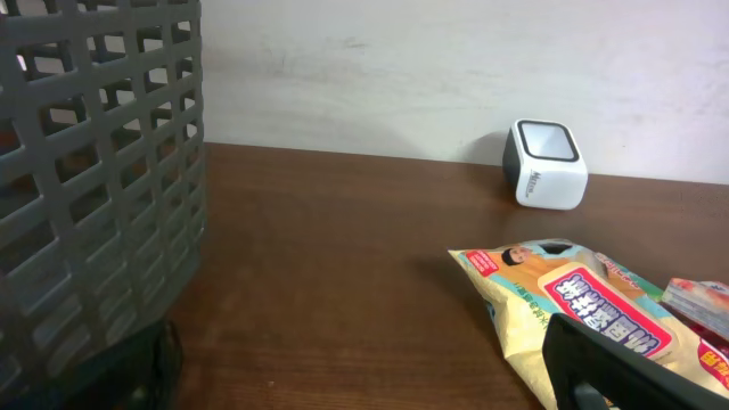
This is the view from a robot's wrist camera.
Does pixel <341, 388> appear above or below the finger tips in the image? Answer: Below.
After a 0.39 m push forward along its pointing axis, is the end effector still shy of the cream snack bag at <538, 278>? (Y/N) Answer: N.
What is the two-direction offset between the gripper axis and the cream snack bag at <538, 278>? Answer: Right 0.146 m, down 0.119 m.
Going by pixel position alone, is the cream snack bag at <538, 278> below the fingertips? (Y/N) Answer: N.
